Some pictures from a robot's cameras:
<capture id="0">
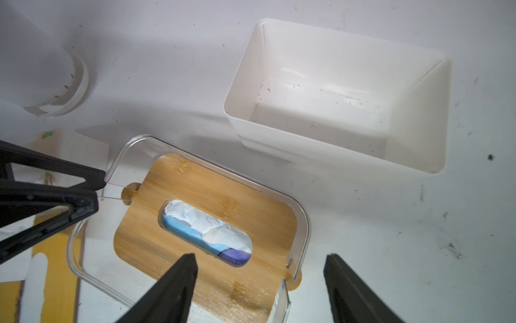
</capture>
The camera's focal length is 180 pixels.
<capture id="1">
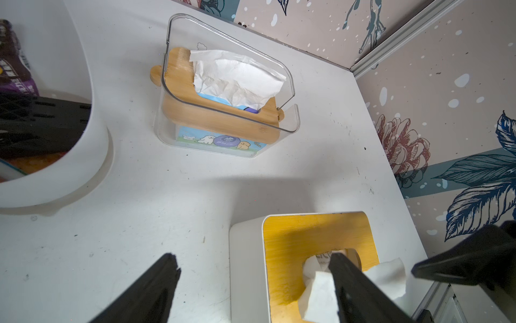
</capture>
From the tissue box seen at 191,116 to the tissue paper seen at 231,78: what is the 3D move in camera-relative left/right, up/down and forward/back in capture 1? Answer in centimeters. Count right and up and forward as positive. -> 4.3, 5.0, 2.5
